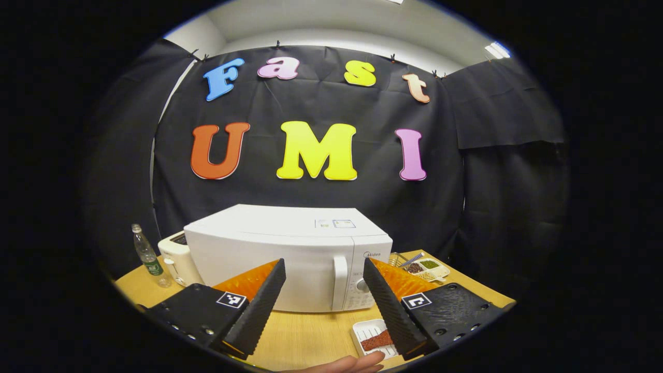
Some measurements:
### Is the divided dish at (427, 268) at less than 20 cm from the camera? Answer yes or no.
no

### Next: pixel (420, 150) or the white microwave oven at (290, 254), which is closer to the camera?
the white microwave oven at (290, 254)

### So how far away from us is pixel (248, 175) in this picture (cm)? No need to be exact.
63 cm

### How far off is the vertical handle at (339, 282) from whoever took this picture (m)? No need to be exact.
0.24 m

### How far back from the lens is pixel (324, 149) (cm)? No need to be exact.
68 cm

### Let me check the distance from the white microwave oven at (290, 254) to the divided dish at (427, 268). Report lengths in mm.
496 mm

